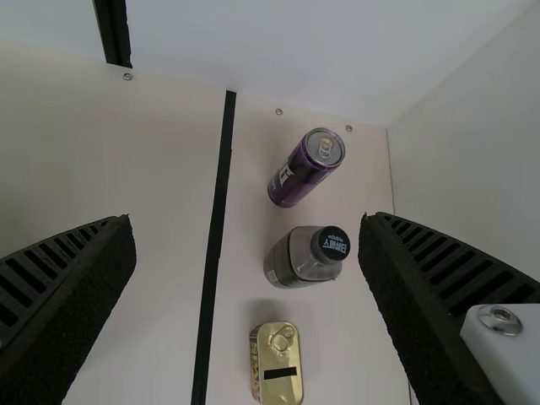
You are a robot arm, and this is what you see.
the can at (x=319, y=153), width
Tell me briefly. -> Around 5.2 cm across.
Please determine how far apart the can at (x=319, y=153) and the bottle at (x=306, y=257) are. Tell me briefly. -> Somewhere around 12.7 cm.
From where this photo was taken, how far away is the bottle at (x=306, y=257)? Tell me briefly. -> Depth: 36.5 cm.
